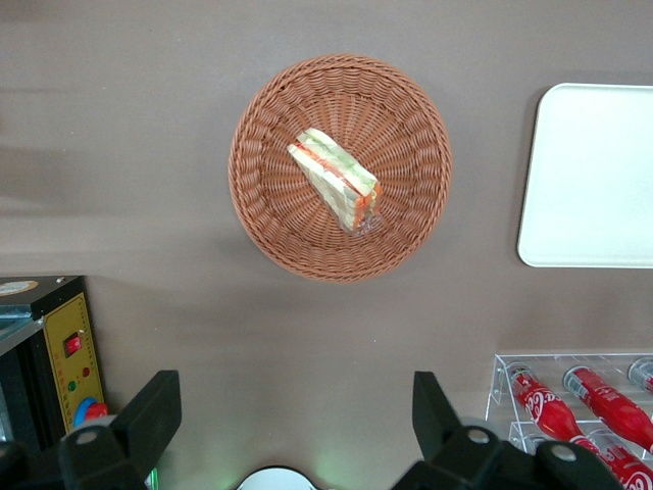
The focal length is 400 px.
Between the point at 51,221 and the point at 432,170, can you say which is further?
the point at 51,221

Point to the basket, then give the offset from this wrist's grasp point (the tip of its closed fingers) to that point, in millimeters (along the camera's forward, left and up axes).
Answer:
(418, 113), offset (352, -129, 231)

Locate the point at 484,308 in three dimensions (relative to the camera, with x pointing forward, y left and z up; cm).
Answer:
(63.4, -24.9, -9.4)

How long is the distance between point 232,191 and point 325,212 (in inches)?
5.31

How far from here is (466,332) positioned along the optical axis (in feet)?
2.112

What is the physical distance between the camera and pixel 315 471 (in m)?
0.702

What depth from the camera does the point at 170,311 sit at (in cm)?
61.7

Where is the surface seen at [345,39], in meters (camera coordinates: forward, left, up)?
(0.528, -0.022, 0.283)

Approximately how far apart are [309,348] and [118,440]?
541mm

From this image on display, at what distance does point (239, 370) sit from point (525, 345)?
476mm

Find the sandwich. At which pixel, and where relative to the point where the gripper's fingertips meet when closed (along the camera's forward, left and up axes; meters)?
(336,179), offset (0.302, -0.020, 0.136)

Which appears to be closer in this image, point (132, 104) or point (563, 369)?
point (132, 104)

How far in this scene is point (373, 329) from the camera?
2.088 feet

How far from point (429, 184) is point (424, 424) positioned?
0.456 metres

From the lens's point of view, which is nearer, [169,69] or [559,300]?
[169,69]

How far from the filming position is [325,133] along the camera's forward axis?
21.49 inches

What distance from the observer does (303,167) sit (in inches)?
20.26

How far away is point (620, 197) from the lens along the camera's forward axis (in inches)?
23.31

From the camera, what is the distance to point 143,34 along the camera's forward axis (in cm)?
51.8
